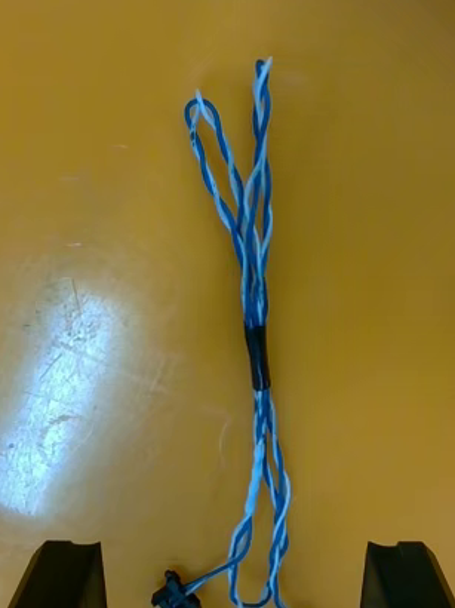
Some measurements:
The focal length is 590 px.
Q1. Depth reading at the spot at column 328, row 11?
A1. approximately 12.4 cm

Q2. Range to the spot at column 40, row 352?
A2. approximately 15.3 cm

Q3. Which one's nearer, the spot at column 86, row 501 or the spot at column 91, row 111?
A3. the spot at column 91, row 111

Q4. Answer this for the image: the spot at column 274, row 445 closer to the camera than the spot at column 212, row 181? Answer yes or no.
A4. no

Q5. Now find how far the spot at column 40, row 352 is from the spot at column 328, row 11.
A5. approximately 10.8 cm

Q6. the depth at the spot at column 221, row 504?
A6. approximately 16.4 cm

